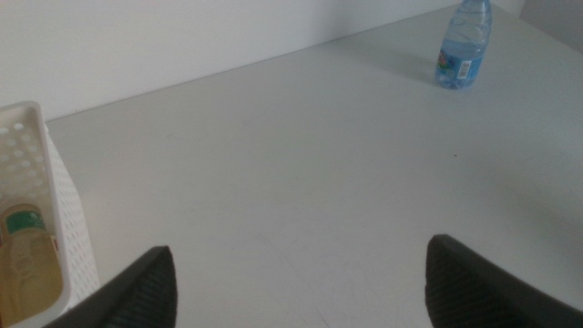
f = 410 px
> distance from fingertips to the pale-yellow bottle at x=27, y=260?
36.7 cm
